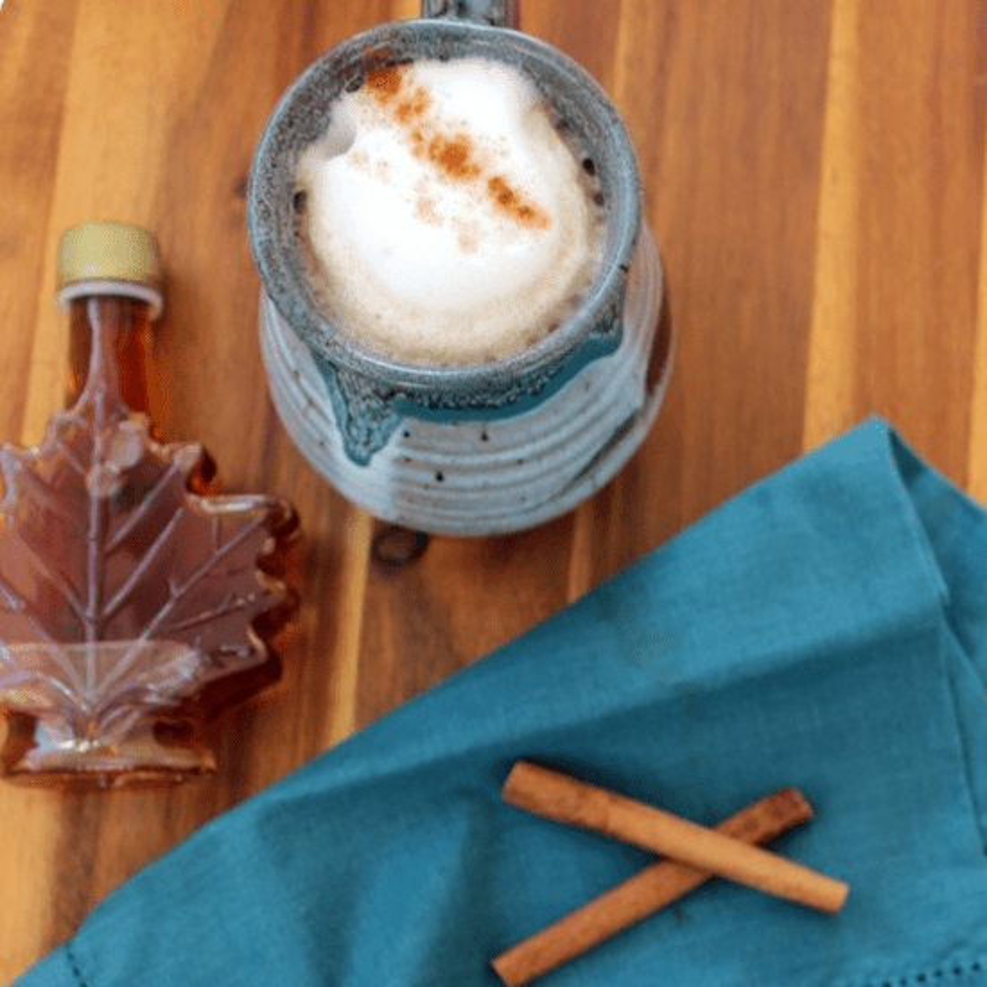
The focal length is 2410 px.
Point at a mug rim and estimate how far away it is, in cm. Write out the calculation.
Location: (298, 288)
Edges: (252, 169), (628, 266)
Apparent size = sqrt((628 - 252)**2 + (266 - 169)**2) = 388 px
Actual size ~ 7.9 cm
Depth = focal length * actual size / apparent size = 2410 * 7.9 / 388 = 49.1 cm
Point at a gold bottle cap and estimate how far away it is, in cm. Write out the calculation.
Location: (110, 262)
Edges: (58, 255), (162, 270)
Apparent size = sqrt((162 - 58)**2 + (270 - 255)**2) = 105 px
Actual size ~ 2.5 cm
Depth = focal length * actual size / apparent size = 2410 * 2.5 / 105 = 57.4 cm
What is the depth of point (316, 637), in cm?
59.7
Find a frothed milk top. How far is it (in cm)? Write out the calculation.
Location: (449, 212)
Edges: (395, 69), (499, 356)
Apparent size = sqrt((499 - 395)**2 + (356 - 69)**2) = 305 px
Actual size ~ 6.3 cm
Depth = focal length * actual size / apparent size = 2410 * 6.3 / 305 = 49.8 cm
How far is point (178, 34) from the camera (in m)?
0.61
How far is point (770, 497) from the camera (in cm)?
58.2
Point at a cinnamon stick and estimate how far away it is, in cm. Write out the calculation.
Location: (668, 837)
Edges: (510, 779), (844, 901)
Apparent size = sqrt((844 - 510)**2 + (901 - 779)**2) = 356 px
Actual size ~ 8.5 cm
Depth = focal length * actual size / apparent size = 2410 * 8.5 / 356 = 57.5 cm
